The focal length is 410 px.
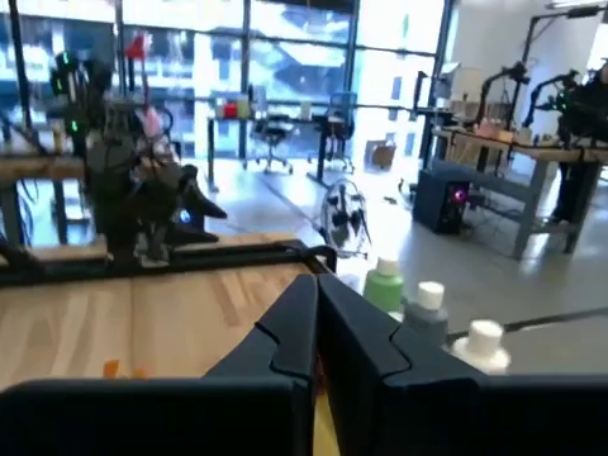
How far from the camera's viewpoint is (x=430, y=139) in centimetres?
435.7

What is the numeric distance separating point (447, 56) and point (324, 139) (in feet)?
5.460

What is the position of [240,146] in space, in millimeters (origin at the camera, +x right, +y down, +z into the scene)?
(-782, -993, 4988)

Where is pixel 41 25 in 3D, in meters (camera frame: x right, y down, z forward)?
(-2.556, -1.964, 3.838)

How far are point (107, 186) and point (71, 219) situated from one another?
260.1 cm

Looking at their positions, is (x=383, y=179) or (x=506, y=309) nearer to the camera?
(x=506, y=309)

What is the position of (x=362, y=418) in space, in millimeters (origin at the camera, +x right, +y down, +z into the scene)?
(9, 30, 66)

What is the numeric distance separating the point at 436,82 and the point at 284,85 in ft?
5.624

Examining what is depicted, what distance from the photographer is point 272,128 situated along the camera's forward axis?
5.080m

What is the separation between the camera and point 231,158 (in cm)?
501.3

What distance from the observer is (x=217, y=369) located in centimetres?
6.1

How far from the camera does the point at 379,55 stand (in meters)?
5.049

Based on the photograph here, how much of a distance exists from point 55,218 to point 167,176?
2.553m

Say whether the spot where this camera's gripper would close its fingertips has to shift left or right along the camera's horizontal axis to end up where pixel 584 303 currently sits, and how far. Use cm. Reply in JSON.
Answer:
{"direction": "right", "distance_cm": 174.9}

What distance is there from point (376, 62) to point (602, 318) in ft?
12.231

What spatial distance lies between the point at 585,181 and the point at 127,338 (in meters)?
3.712

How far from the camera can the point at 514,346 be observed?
2159 millimetres

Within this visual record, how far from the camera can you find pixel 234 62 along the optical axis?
4.609 metres

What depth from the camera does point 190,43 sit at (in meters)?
4.379

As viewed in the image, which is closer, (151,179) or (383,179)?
(151,179)

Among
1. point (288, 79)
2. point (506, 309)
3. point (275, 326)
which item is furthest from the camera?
point (288, 79)

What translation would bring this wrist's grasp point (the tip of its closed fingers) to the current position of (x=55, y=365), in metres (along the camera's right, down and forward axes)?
(-0.330, 0.162, 0.411)

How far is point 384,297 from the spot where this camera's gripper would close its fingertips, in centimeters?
43.5

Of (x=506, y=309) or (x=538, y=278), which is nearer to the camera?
(x=506, y=309)

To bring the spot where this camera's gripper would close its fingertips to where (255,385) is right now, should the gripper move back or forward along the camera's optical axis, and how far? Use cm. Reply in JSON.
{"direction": "back", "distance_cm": 7.3}

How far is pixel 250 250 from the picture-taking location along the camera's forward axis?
89.2 centimetres

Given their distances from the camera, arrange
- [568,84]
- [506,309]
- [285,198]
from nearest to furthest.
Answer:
[506,309] < [568,84] < [285,198]
